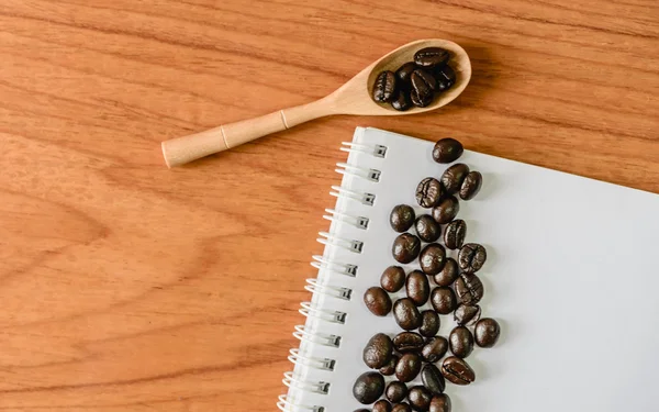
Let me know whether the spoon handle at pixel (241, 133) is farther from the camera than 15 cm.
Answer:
yep
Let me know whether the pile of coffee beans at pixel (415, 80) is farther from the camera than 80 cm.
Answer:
nope
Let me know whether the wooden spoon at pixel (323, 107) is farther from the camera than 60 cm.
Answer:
nope
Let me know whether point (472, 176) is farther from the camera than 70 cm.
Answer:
nope
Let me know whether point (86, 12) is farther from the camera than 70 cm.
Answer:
nope
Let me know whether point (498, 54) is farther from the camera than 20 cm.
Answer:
yep
